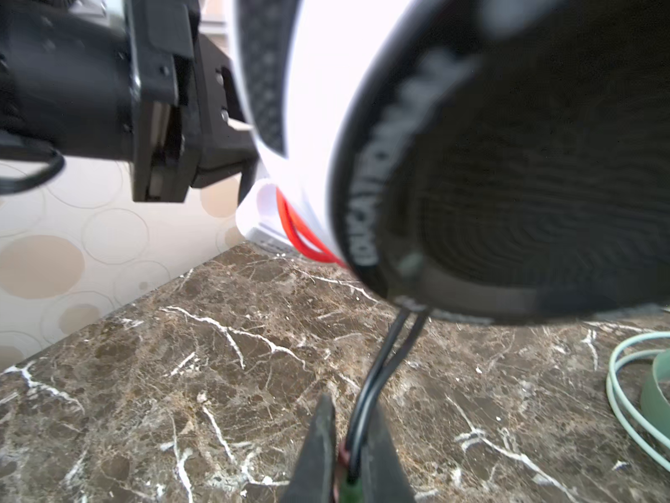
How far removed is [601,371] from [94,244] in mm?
812

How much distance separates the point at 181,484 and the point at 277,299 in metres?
0.26

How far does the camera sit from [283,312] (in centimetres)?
47.8

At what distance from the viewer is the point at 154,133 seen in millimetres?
127

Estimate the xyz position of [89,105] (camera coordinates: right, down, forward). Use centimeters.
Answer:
(-10.2, -5.7, 12.3)

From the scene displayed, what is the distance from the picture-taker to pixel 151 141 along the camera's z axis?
0.13 meters

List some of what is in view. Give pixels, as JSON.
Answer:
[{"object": "cord", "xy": [378, 368]}]

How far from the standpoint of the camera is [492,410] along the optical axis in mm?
308

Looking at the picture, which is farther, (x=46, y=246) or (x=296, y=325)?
(x=46, y=246)

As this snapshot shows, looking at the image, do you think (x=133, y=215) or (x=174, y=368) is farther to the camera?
(x=133, y=215)

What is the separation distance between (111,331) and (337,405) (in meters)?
0.41

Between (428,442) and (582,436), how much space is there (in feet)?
0.51

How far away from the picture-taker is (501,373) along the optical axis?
1.117ft

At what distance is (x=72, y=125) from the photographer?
0.12 metres

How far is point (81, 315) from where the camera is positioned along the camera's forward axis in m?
0.56

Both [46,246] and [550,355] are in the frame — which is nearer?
[550,355]

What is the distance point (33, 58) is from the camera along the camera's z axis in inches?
4.40

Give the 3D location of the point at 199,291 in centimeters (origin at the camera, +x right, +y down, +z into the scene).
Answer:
(-25.7, 7.1, 55.2)
